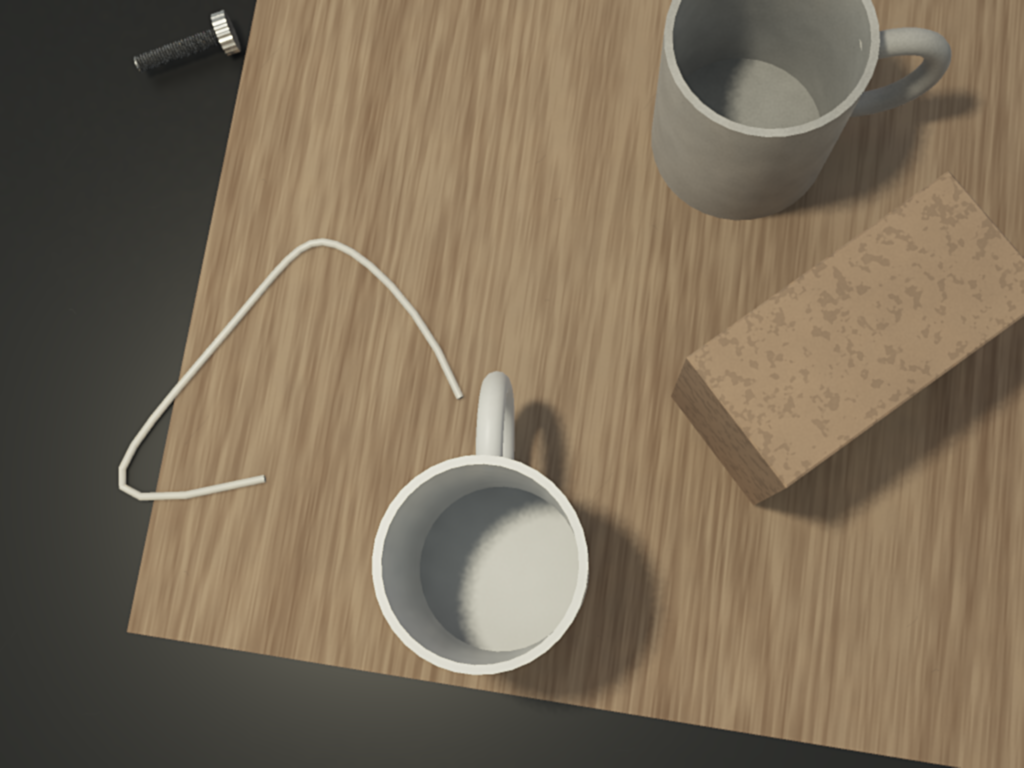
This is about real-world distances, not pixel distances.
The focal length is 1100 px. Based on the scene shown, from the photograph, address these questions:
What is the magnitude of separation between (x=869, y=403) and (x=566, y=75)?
8.35 inches

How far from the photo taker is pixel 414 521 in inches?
16.46

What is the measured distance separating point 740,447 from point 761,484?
0.019 m

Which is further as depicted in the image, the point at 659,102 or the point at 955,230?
the point at 659,102

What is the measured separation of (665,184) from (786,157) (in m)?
0.081

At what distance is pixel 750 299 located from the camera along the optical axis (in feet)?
1.551

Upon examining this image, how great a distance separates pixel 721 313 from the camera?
1.551 ft

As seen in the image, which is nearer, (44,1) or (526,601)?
(526,601)

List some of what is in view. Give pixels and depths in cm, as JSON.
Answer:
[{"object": "bolt", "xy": [193, 44], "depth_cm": 50.2}]

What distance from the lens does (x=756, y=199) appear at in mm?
454

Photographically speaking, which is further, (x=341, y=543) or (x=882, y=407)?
(x=341, y=543)

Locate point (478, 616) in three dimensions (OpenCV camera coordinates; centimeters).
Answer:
(-1.4, 9.6, 45.3)

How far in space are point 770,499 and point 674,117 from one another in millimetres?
161

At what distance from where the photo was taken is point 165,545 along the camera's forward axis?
0.472m

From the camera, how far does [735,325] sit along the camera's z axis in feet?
1.277

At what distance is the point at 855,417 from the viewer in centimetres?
38.0

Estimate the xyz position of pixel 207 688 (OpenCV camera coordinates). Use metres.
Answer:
(-0.127, 0.127, 0.460)

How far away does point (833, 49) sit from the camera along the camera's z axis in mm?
440
